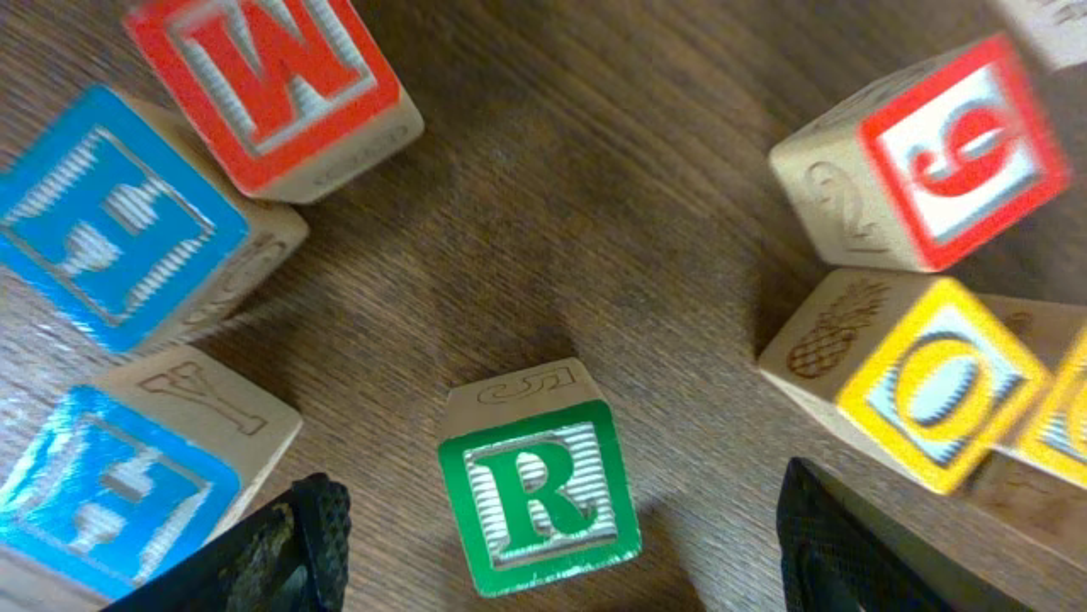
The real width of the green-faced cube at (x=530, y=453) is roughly 30 millimetres.
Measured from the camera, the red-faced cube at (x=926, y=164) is 93 millimetres away.
